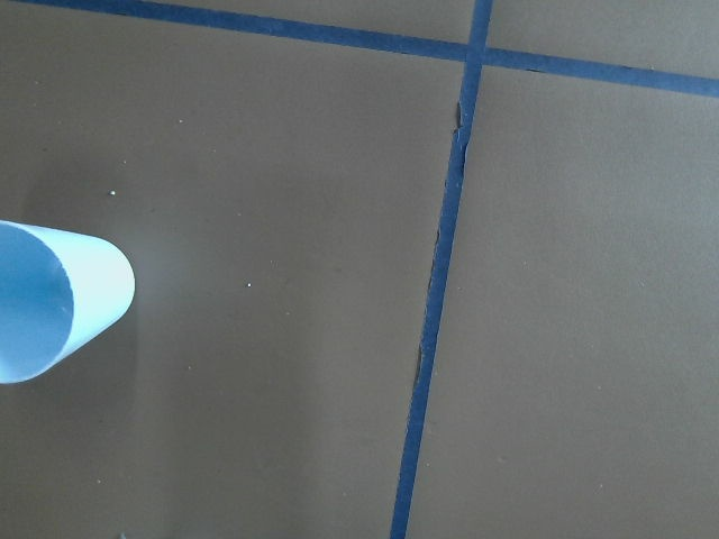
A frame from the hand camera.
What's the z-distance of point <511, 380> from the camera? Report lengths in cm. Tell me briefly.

32.7 cm.

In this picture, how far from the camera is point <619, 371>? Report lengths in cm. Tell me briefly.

It's roughly 32.5 cm from the lens.

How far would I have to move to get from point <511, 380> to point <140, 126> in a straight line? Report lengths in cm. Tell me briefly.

27.8 cm

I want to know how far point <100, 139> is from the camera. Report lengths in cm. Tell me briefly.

That's 31.8 cm.

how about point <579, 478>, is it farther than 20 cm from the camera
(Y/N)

Y

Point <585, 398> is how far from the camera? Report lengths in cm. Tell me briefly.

32.7 cm, roughly.

